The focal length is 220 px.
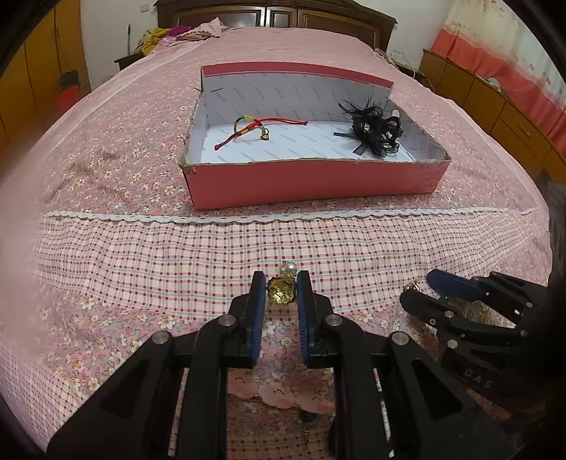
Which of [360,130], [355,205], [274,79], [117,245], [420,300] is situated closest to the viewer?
[420,300]

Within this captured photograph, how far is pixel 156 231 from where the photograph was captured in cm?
15.9

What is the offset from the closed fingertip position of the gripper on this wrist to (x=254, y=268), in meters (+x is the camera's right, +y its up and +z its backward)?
(-0.017, 0.005, -0.020)

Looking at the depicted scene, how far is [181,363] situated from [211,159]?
0.20 metres

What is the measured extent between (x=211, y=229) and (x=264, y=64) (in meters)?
0.21

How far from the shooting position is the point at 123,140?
23.5 centimetres

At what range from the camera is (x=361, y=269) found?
154mm

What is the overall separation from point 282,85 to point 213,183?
184 mm

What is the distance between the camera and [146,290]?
0.13 m

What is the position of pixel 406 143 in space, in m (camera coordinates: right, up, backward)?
(0.185, 0.121, -0.261)

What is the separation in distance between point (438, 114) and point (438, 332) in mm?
582

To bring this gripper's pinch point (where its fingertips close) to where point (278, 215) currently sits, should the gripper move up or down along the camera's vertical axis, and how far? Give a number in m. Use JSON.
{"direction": "up", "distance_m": 0.043}

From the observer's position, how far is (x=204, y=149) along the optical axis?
0.753 ft

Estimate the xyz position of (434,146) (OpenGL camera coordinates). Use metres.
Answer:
(0.196, 0.101, -0.211)

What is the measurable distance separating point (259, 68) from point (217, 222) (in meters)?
0.20

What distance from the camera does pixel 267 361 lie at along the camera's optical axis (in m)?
0.11

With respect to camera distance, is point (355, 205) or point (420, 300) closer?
point (420, 300)

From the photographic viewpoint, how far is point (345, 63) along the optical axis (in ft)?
2.11

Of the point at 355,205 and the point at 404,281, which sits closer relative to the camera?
the point at 404,281

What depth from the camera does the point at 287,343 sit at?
12.0 cm

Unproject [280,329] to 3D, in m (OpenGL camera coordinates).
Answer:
(0.001, -0.065, -0.125)

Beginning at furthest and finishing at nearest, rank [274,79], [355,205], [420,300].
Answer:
[274,79]
[355,205]
[420,300]

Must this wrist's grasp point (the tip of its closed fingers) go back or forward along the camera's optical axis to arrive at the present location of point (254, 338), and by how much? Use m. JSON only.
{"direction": "back", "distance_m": 0.055}

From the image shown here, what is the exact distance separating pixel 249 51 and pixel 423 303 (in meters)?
0.97

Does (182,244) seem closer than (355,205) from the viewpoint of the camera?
Yes

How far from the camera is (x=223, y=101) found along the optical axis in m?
0.24

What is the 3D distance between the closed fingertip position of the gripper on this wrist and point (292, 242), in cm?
4.1
